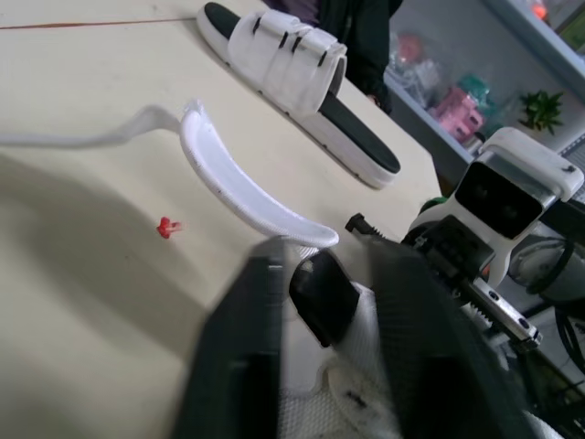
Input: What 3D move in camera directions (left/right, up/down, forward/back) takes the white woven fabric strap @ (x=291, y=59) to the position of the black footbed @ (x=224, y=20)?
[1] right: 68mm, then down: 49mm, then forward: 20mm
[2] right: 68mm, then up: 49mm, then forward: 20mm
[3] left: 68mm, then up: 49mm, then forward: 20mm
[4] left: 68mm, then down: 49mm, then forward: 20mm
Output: [3]
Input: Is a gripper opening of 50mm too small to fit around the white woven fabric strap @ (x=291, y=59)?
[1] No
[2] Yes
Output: [2]
